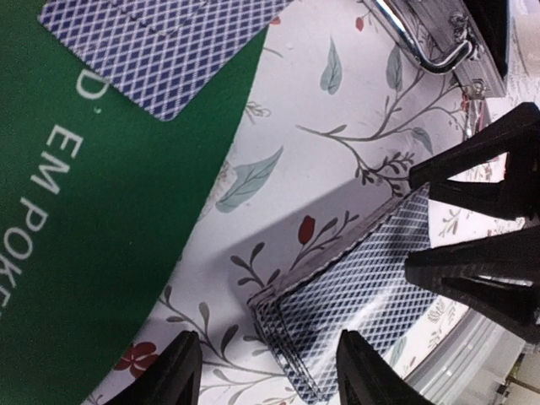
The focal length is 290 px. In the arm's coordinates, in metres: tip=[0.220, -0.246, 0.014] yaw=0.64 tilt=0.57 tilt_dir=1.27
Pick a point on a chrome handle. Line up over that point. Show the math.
Chrome handle: at (392, 20)
Going straight down, the gripper lands at: (264, 339)
Gap right in the image: about 0.073 m
Gap up in the image: about 0.136 m
Image right, in the arm's axes = (cos(yaw), sin(yaw)) = (cos(0.64), sin(0.64)) = (0.802, 0.597)
Image up, in the arm's axes = (-sin(yaw), cos(yaw)) = (-0.597, 0.802)
Move = gap right * image right + gap up * image up = 0.073 * (0.802, 0.597) + 0.136 * (-0.597, 0.802) = (-0.023, 0.153) m
New position = tip + move = (0.220, -0.246) + (-0.023, 0.153) = (0.197, -0.093) m
Length of the move = sqrt((-0.023)^2 + 0.153^2) = 0.155 m
Lined up before the move (within 0.02 m)? 0.155 >= 0.02, so no
